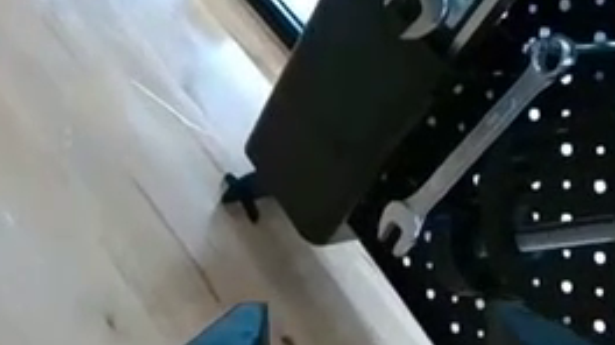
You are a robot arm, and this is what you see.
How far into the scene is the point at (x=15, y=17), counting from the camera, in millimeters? About 503 millimeters.
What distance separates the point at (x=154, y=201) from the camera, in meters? About 0.446 meters.
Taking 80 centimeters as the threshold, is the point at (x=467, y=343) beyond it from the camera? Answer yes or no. No.
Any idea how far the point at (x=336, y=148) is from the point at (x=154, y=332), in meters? About 0.131 meters.
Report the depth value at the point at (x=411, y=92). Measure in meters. About 0.340 meters.
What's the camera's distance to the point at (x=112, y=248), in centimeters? About 40.4 centimeters.
